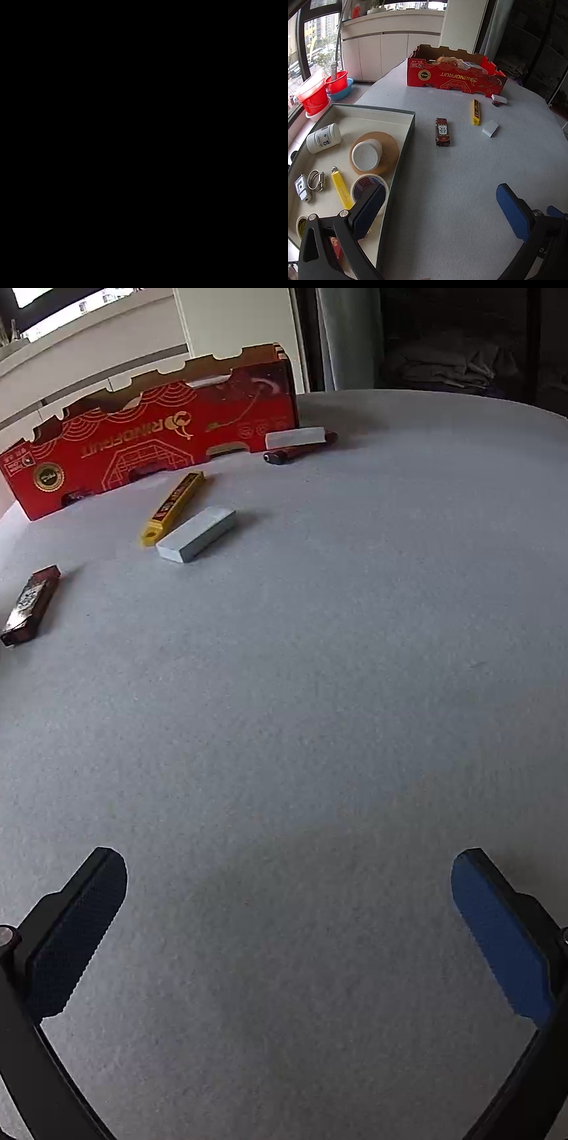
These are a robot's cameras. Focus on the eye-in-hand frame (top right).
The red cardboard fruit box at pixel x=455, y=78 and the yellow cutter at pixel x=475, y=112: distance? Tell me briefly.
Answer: Roughly 4.7in in a straight line.
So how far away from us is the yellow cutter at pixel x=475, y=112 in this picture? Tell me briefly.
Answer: Around 11.9in.
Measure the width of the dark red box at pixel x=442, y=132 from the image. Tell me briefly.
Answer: About 1.0in.
